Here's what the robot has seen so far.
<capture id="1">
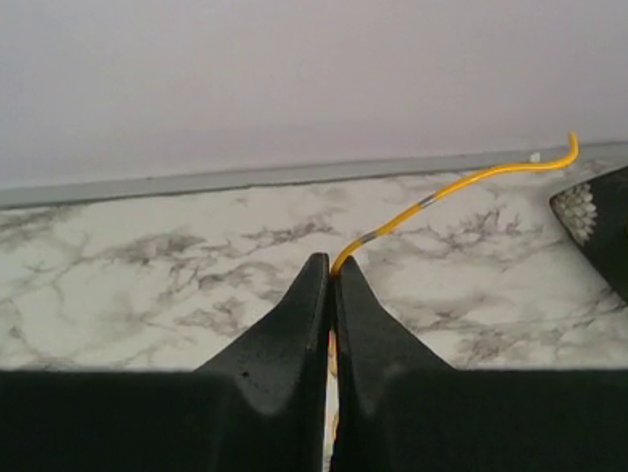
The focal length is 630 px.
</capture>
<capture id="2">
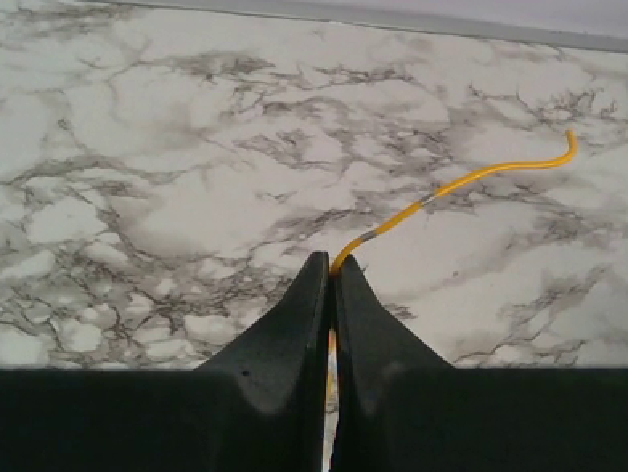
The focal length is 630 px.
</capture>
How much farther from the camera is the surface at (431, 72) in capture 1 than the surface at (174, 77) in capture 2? 11.5cm
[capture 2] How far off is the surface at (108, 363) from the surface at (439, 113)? 37.8cm
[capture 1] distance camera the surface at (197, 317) 63.9cm
